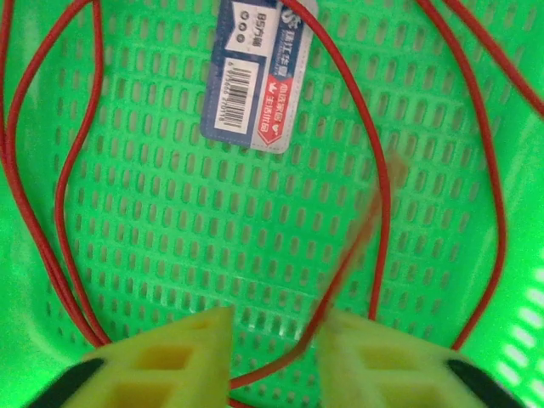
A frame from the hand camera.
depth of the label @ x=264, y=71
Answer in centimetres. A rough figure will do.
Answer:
12
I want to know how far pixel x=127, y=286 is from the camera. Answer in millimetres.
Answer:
148
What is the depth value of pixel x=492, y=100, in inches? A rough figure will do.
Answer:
4
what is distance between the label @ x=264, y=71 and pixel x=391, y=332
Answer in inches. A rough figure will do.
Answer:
4
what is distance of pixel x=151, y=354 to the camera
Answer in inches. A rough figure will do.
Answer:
3
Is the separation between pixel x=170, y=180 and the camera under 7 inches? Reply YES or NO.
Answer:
YES
